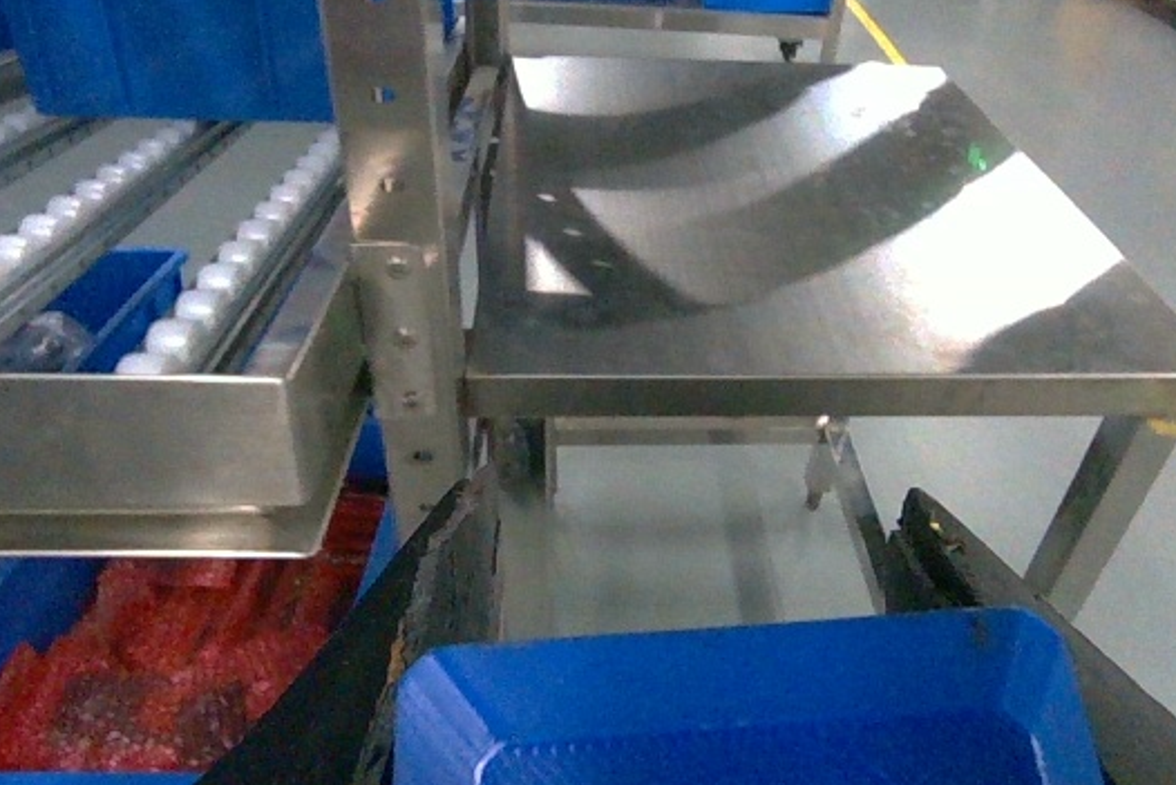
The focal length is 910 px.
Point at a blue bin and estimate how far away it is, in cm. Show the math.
Pixel: (935, 723)
Opposite edges: (399, 723), (1085, 723)
Apparent size = 1085 - 399 = 686 px
Actual size ≈ 4.5 cm
Distance = focal length · actual size / apparent size = 910 · 4.5 / 686 = 6.0 cm
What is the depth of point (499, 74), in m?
1.06
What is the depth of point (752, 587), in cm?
143.5
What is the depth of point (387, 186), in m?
0.47
